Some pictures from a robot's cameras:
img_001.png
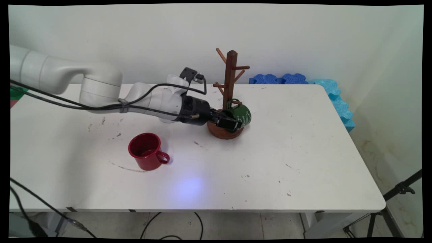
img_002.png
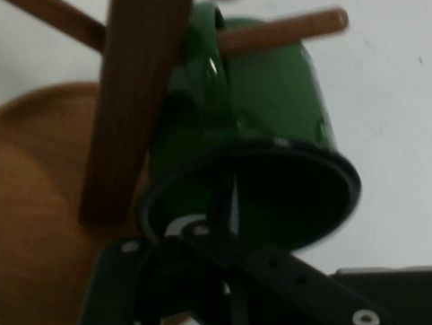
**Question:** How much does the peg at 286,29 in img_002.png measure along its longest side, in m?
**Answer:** ~0.04 metres.

